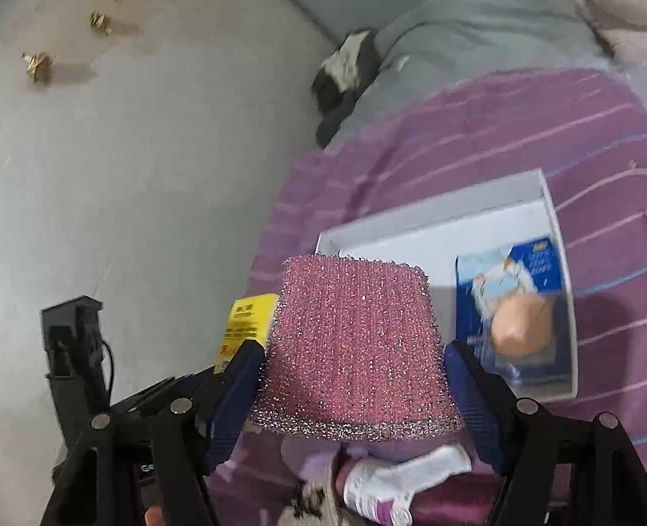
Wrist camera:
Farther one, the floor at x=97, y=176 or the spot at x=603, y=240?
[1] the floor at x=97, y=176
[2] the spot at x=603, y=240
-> 1
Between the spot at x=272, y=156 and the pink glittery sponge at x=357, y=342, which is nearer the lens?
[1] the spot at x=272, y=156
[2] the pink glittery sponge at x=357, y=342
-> 2
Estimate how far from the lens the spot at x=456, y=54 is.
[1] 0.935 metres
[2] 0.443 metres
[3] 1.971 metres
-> 2
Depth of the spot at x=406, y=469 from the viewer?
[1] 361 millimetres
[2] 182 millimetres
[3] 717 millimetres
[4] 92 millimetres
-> 2
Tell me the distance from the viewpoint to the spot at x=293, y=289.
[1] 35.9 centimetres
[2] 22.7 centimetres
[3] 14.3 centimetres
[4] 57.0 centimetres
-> 3
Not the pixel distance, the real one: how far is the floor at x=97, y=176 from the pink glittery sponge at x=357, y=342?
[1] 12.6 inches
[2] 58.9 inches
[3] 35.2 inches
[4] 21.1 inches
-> 4
